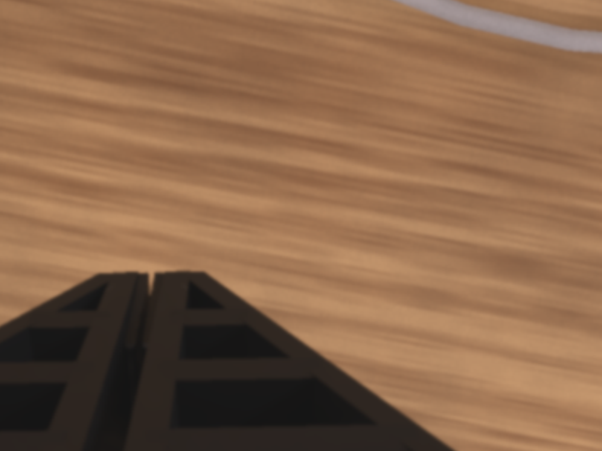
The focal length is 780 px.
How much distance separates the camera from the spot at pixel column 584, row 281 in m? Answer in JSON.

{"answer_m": 0.24}

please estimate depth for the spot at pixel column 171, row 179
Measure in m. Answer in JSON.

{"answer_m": 0.22}

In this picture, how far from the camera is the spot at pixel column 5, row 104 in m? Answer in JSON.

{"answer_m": 0.20}

